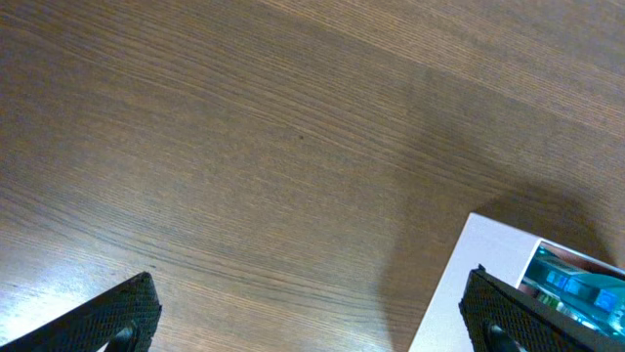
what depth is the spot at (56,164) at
I'd say 30.1 cm.
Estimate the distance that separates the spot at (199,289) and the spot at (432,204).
Best guess: 25.4 cm.
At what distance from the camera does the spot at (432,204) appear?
Estimated at 32.9 cm.
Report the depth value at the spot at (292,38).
It's roughly 30.5 cm from the lens.
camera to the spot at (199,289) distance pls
The spot at (199,289) sits about 32.1 cm away.
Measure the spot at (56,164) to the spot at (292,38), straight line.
25.7 cm
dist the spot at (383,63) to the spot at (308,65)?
approx 7.4 cm
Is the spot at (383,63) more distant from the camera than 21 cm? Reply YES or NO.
YES
